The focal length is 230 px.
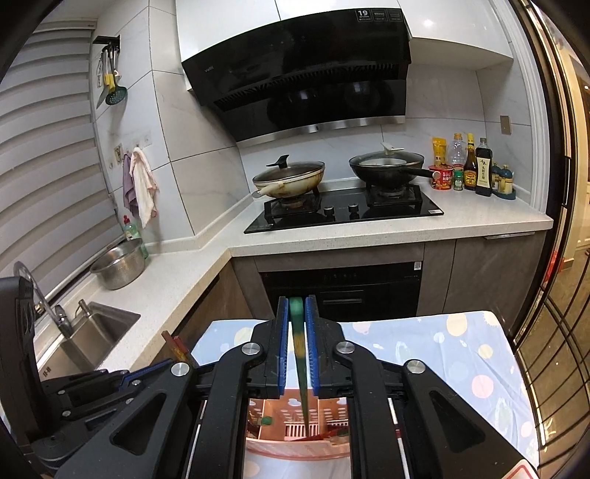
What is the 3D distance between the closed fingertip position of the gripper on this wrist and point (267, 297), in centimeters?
80.4

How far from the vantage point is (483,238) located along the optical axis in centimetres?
58.8

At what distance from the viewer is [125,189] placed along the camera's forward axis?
71.5 centimetres

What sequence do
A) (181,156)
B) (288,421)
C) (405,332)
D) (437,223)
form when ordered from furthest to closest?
(181,156), (437,223), (405,332), (288,421)

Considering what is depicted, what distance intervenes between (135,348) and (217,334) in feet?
0.70

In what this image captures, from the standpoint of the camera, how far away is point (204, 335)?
0.50 metres

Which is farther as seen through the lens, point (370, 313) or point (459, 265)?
point (370, 313)

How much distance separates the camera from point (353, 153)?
109.6 centimetres

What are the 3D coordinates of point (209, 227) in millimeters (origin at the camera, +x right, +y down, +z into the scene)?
(-364, -86, 905)

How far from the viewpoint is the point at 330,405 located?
0.746 ft

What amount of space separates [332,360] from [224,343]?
0.46 m

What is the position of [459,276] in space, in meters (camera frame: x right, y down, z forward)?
(0.597, 0.104, 0.679)

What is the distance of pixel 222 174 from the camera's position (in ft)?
3.39

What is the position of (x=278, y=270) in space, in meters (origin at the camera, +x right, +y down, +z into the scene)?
(-0.065, 0.081, 0.820)

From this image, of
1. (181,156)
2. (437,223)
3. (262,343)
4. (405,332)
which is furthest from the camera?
(181,156)

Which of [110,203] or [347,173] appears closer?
[110,203]

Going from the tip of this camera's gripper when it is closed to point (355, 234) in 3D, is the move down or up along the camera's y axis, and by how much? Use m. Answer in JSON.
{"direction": "up", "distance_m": 0.076}

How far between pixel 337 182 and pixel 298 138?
31.6cm

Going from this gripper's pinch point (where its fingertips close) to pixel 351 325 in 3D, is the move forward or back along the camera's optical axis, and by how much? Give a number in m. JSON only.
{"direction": "forward", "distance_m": 0.290}

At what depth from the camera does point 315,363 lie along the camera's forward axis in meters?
0.07

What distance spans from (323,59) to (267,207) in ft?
2.19

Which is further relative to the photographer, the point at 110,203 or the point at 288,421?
the point at 110,203

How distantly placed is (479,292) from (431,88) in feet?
3.34

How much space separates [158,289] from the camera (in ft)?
2.06

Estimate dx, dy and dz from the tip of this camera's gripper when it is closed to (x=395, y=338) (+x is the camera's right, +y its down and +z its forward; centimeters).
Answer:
(18.9, 13.8, 25.6)

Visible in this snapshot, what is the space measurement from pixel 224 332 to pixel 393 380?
0.49m

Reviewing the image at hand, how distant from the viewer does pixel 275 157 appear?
1190mm
